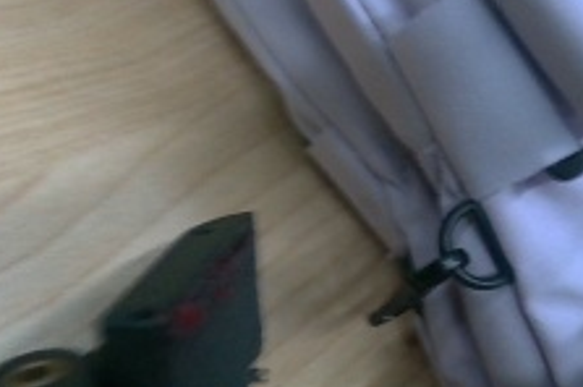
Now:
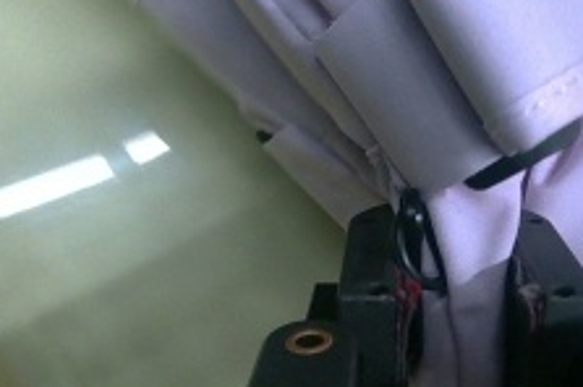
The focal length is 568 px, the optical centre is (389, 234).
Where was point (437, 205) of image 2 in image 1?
moved
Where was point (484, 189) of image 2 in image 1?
moved
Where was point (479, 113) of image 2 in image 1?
moved
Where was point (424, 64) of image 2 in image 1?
moved
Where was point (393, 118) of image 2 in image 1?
moved
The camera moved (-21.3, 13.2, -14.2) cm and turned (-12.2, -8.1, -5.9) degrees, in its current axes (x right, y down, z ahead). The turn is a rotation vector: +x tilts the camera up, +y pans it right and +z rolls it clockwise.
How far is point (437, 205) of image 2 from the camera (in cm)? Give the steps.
Match in image 1: it moved, so can't triangulate
Estimated depth ~ 8.3 cm
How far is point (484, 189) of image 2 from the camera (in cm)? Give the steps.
Match in image 1: it moved, so can't triangulate
Estimated depth ~ 8.4 cm
